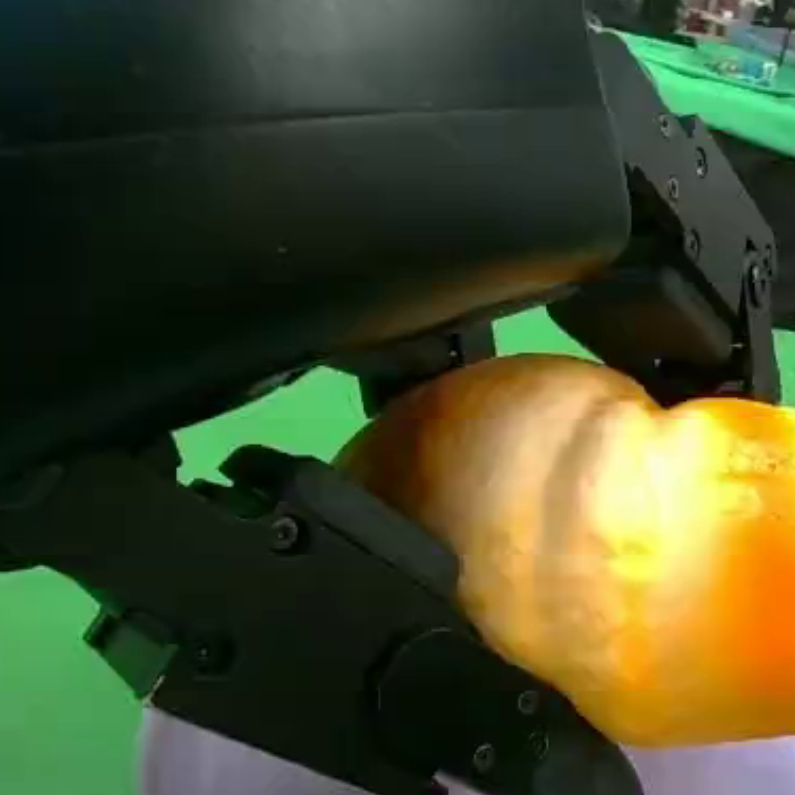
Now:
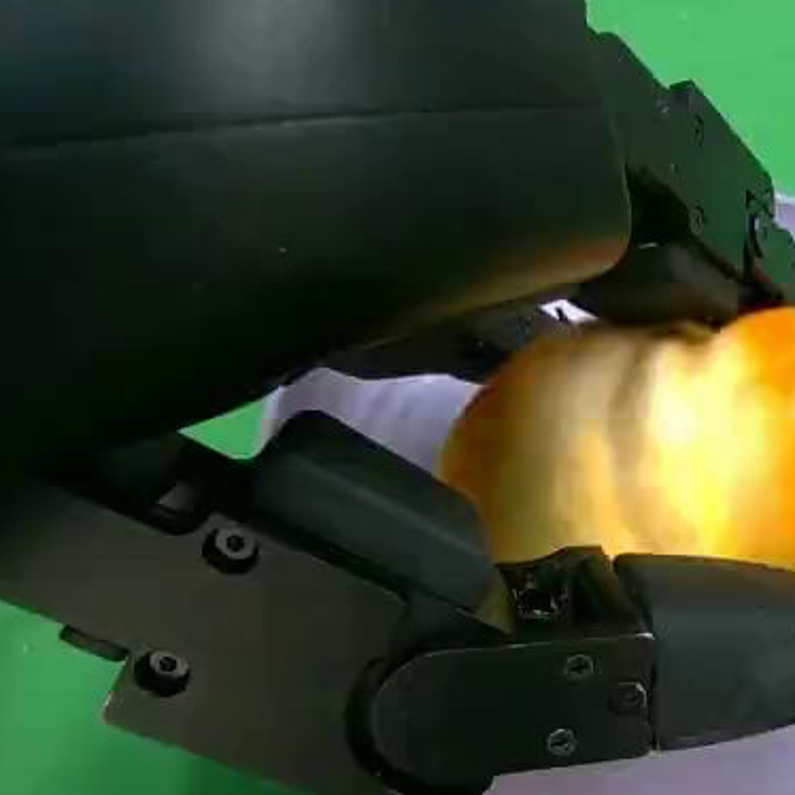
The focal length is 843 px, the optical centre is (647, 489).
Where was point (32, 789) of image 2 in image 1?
out of view
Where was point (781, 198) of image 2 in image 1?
hidden
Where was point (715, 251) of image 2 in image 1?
moved
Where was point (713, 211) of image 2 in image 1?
moved
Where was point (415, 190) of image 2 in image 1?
on the gripper
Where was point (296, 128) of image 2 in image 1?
on the gripper
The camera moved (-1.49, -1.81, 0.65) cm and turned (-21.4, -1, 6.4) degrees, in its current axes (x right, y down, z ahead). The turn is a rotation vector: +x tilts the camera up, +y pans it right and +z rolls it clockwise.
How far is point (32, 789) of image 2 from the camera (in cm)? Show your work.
In image 1: out of view, so can't triangulate
Estimated depth: about 14.5 cm
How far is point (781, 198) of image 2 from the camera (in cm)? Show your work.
In image 1: hidden, so can't triangulate
Estimated depth: about 24.3 cm
